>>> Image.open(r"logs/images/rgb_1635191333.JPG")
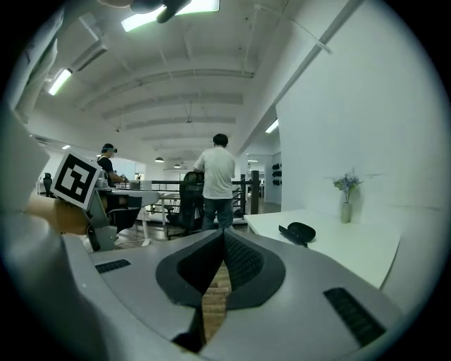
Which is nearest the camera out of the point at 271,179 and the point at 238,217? Should be the point at 238,217.
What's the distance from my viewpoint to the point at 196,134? The depth is 4.82 m.
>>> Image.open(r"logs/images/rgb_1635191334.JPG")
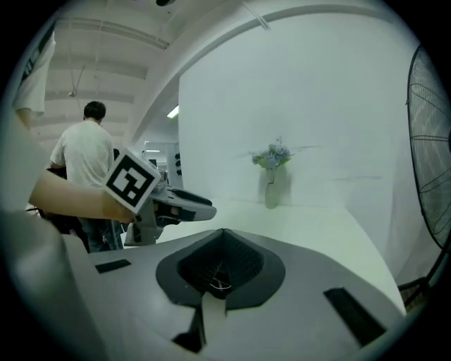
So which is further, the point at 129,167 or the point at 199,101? That's the point at 199,101.
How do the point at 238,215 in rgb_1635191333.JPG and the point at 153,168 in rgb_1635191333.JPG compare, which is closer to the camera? I'd say the point at 238,215 in rgb_1635191333.JPG.
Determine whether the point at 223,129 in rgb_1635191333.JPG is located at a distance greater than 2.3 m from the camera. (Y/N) Y.
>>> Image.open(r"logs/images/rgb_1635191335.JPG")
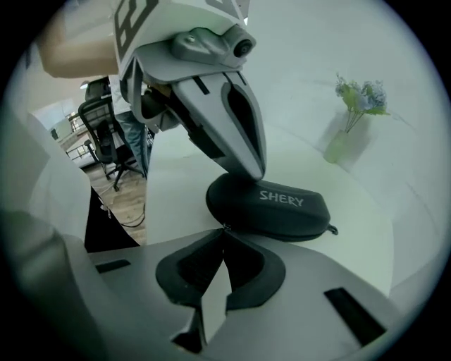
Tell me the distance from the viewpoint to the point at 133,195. It's roughly 0.88 m from the lens.
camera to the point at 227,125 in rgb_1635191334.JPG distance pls The depth is 0.65 m.
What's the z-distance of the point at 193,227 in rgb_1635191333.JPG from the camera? It's 1.29 m away.
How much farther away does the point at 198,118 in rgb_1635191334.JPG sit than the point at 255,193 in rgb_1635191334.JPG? Estimated 0.20 m.
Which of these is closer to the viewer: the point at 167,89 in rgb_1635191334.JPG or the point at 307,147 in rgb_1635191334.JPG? The point at 307,147 in rgb_1635191334.JPG, it seems.
